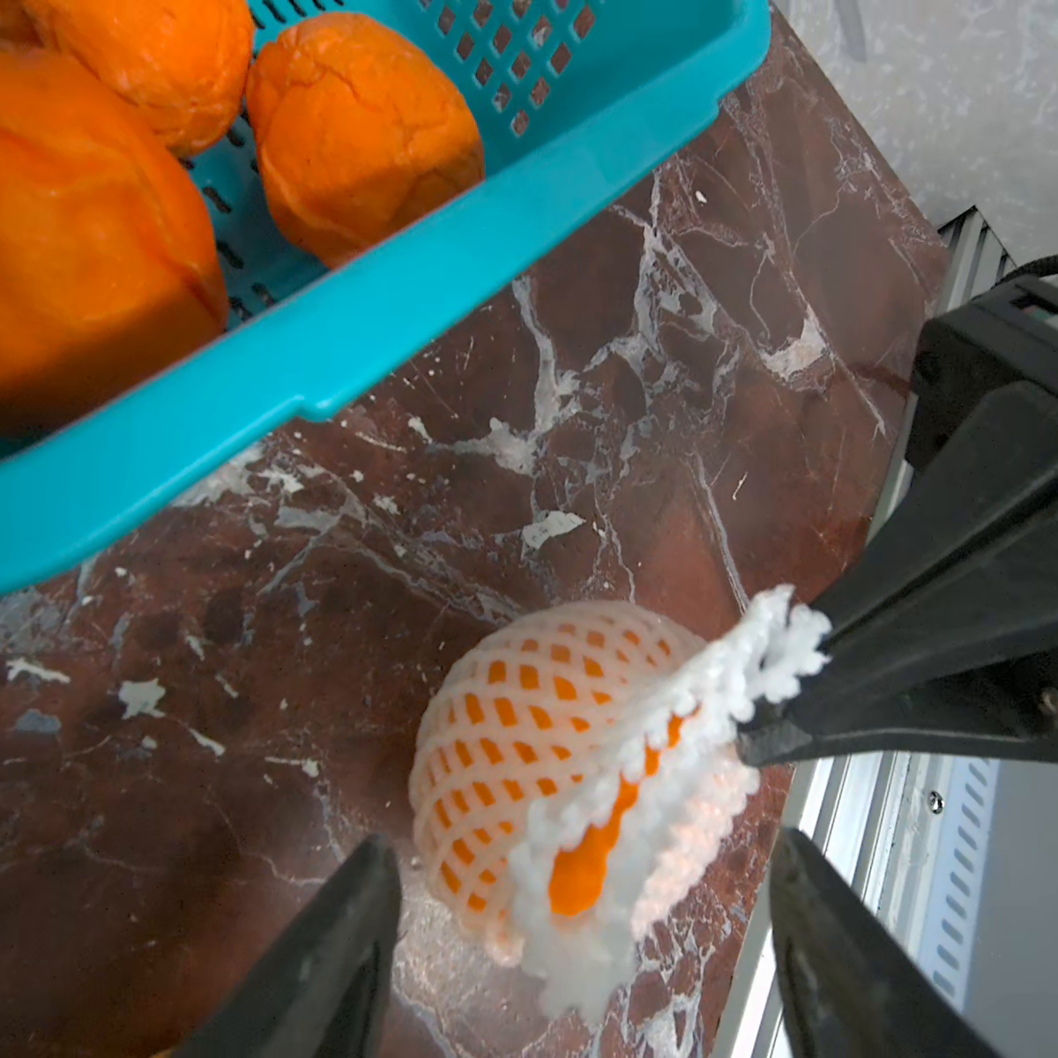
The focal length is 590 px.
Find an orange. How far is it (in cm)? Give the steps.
Position in the image: (371, 152)
Endpoints: (262, 177), (441, 72)
Span in pixels = sqrt((441 - 262)^2 + (177 - 72)^2) = 208 px
Physical span ≈ 5.5 cm
Distance from the camera = focal length * physical span / span in pixels = 590 * 5.5 / 208 = 15.6 cm
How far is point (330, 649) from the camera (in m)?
0.178
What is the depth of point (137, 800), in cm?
14.9
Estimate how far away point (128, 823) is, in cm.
14.7
